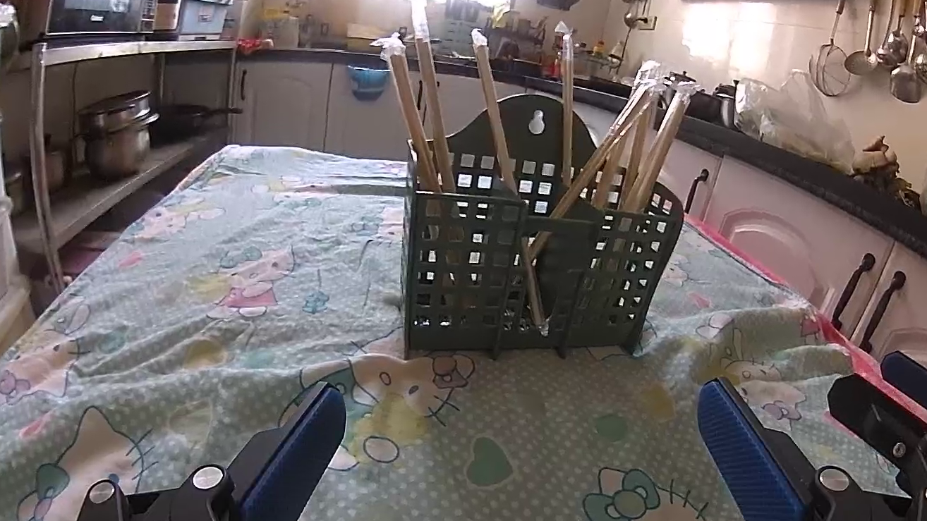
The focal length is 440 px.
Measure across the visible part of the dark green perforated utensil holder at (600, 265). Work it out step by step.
Real size ~ 17.8 cm
Edges: (539, 347), (547, 96)
Apparent size = sqrt((547 - 539)**2 + (347 - 96)**2) = 251 px
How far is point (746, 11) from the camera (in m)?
1.236
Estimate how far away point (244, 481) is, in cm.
6.5
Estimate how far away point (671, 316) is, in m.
0.381
